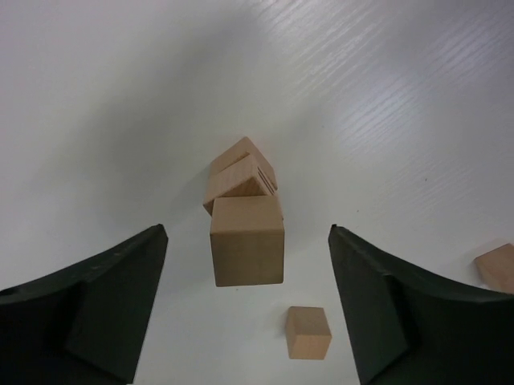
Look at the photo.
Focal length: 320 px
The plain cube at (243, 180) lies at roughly 15.1 centimetres from the camera.
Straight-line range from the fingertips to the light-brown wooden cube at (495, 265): 21.5 centimetres.
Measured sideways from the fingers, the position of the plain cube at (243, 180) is 0.1 centimetres left.
